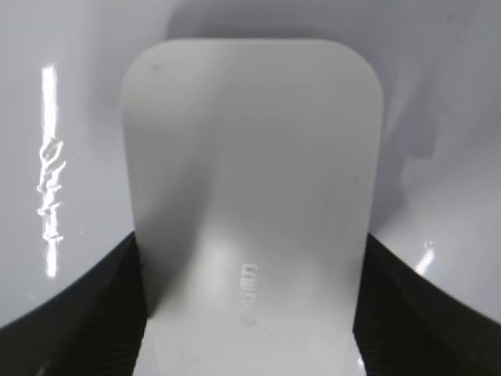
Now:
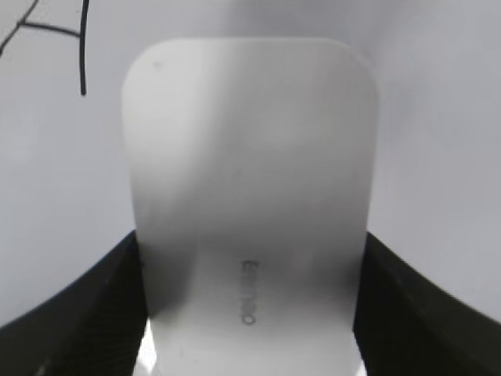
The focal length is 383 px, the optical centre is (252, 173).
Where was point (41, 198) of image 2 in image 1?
out of view
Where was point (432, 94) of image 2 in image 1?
out of view
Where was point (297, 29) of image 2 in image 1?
out of view
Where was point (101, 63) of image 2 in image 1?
out of view
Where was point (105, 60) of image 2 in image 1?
out of view
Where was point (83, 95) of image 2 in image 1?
out of view
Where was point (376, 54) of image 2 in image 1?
out of view
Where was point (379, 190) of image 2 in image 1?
[466, 138]
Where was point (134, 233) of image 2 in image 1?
on the gripper
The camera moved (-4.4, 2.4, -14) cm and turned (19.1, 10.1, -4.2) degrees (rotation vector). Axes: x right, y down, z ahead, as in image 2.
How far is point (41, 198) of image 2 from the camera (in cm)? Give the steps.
In image 1: out of view, so can't triangulate
Estimated depth ≈ 26.7 cm
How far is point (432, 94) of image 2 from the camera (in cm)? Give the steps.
In image 1: out of view, so can't triangulate
Estimated depth ≈ 26.0 cm
